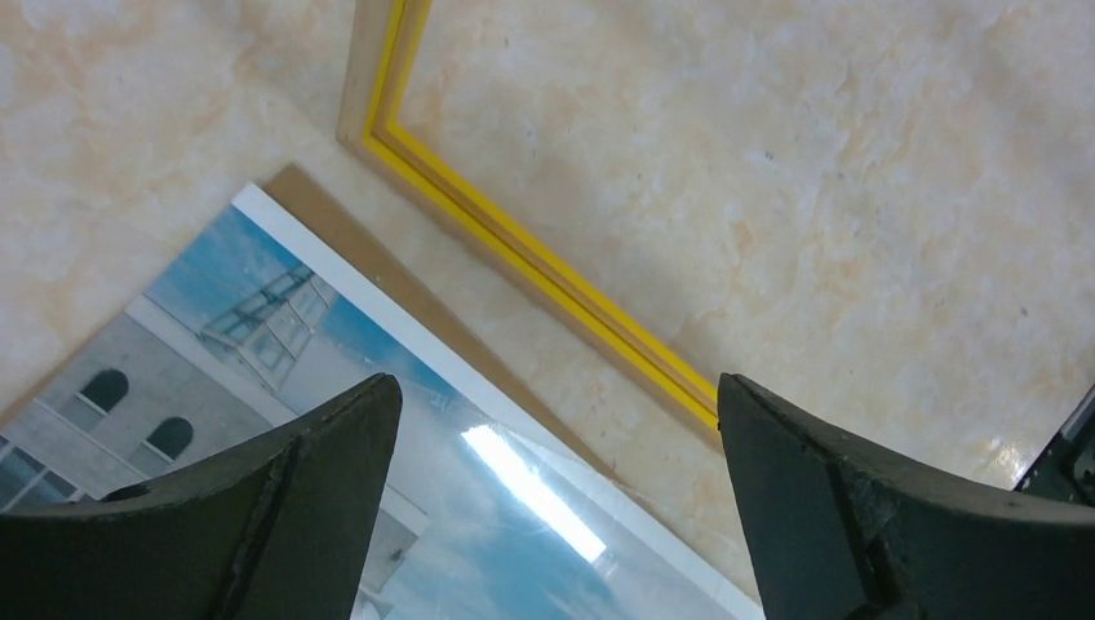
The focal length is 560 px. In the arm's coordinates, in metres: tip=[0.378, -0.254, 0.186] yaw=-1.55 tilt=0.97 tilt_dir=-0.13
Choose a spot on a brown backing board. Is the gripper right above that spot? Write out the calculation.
Brown backing board: at (338, 213)
Going straight down, the gripper lands at: (490, 368)
Error right in the image ≈ -0.082 m
Error up in the image ≈ 0.081 m
Image right, in the arm's axes = (cos(yaw), sin(yaw)) = (cos(-1.55), sin(-1.55)) = (0.021, -1.000)
Image up, in the arm's axes = (-sin(yaw), cos(yaw)) = (1.000, 0.021)
Move = error right * image right + error up * image up = -0.082 * (0.021, -1.000) + 0.081 * (1.000, 0.021) = (0.079, 0.084) m
Goal = tip + move = (0.378, -0.254) + (0.079, 0.084) = (0.457, -0.170) m
Distance to move = sqrt(0.079^2 + 0.084^2) = 0.115 m
Lined up (within 0.02 m)? 0.115 >= 0.02, so no
